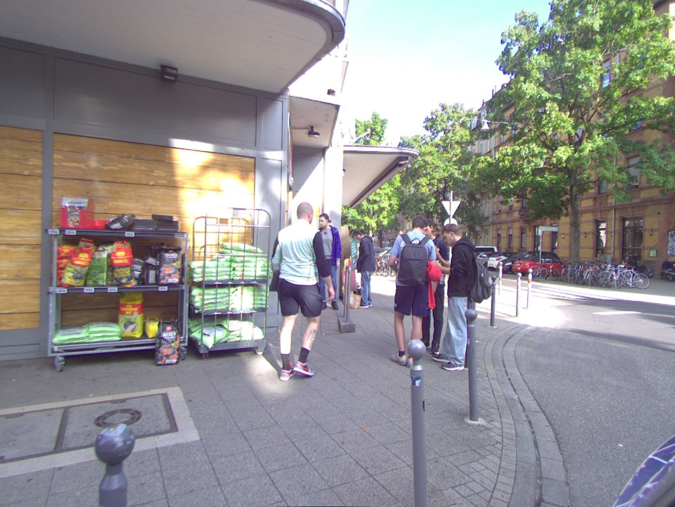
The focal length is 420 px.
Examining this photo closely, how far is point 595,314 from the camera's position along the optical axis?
9.78 metres

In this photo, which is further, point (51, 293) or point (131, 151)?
point (131, 151)

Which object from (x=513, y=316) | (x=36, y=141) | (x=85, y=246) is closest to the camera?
(x=85, y=246)

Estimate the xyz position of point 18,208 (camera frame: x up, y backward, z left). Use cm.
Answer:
(47, -450, 351)

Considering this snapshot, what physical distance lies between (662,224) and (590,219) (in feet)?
20.6

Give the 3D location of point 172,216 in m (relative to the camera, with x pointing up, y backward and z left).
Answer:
(0.43, -4.93, 1.97)

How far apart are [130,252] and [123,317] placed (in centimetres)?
75

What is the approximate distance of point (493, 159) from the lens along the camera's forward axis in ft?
83.4

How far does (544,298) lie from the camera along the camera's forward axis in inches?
496

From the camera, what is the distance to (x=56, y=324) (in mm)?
4588

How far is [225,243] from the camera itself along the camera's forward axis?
16.2ft

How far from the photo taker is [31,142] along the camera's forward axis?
4.56 meters

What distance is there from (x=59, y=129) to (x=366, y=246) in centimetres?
607

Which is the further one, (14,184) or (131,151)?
(131,151)

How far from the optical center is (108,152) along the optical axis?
4.94 m

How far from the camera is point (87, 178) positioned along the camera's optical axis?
4.83 meters

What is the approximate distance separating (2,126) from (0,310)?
1.92 meters

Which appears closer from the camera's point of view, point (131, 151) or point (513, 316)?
point (131, 151)

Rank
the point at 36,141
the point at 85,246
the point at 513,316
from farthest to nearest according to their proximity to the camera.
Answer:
the point at 513,316 → the point at 36,141 → the point at 85,246

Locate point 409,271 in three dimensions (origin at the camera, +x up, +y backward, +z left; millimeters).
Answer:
(-193, -4847, -830)

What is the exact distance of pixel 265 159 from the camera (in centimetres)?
584

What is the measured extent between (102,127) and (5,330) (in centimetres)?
241

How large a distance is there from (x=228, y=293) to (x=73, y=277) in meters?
1.59
